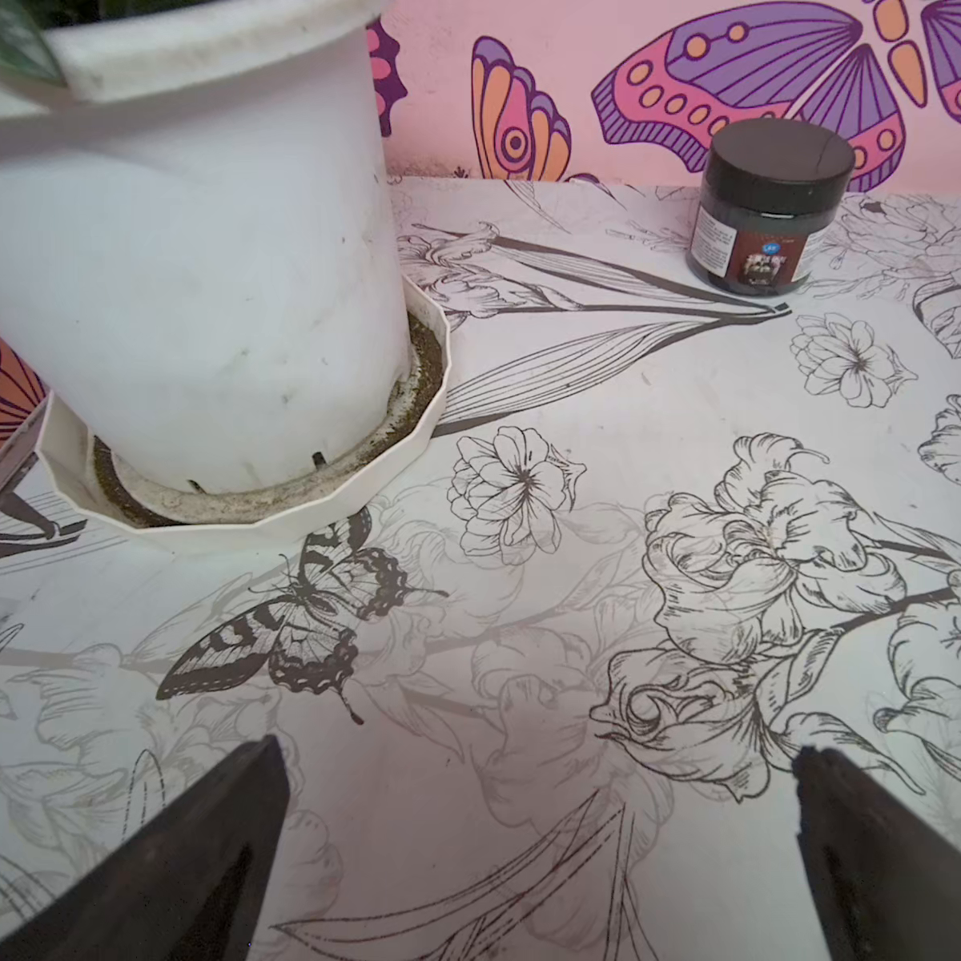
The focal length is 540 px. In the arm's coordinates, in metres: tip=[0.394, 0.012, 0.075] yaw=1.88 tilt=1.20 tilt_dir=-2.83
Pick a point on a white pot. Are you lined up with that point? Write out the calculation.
White pot: pixel (152, 218)
Where the gripper would land if lowered vertically: (545, 848)
Offset right in the picture ≈ -0.095 m
Offset up in the picture ≈ 0.106 m
Picture right, in the arm's axes = (cos(yaw), sin(yaw)) = (cos(1.88), sin(1.88)) = (-0.304, 0.953)
Picture up, in the arm's axes = (-sin(yaw), cos(yaw)) = (-0.953, -0.304)
Move = offset right * picture right + offset up * picture up = -0.095 * (-0.304, 0.953) + 0.106 * (-0.953, -0.304) = (-0.072, -0.123) m
Target = tip + move = (0.394, 0.012) + (-0.072, -0.123) = (0.322, -0.111) m
Distance to move = sqrt((-0.072)^2 + (-0.123)^2) = 0.143 m
Lined up (within 0.02 m)? 0.143 >= 0.02, so no
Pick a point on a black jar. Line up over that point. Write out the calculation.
Black jar: pixel (782, 165)
Where the gripper would land if lowered vertically: (545, 848)
Offset right in the picture ≈ 0.115 m
Offset up in the picture ≈ 0.250 m
Picture right, in the arm's axes = (cos(yaw), sin(yaw)) = (cos(1.88), sin(1.88)) = (-0.304, 0.953)
Picture up, in the arm's axes = (-sin(yaw), cos(yaw)) = (-0.953, -0.304)
Move = offset right * picture right + offset up * picture up = 0.115 * (-0.304, 0.953) + 0.250 * (-0.953, -0.304) = (-0.273, 0.034) m
Target = tip + move = (0.394, 0.012) + (-0.273, 0.034) = (0.121, 0.046) m
Distance to move = sqrt((-0.273)^2 + 0.034^2) = 0.275 m
Lined up before moving (within 0.02 m)? 0.275 >= 0.02, so no
